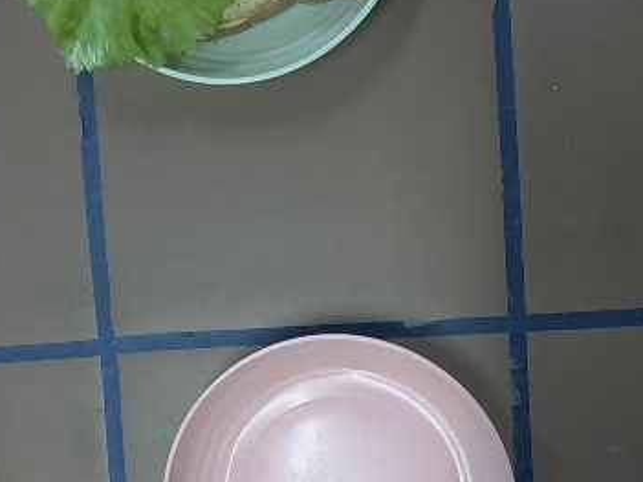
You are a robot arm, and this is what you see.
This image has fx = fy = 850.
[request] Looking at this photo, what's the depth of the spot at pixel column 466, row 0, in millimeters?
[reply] 485
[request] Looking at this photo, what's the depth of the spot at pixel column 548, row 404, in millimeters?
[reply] 481
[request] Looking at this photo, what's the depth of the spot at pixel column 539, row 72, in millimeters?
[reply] 479
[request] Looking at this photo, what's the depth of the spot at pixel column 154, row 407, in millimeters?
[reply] 514
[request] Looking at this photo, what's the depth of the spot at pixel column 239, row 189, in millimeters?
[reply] 504
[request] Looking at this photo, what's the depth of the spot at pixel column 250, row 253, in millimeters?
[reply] 504
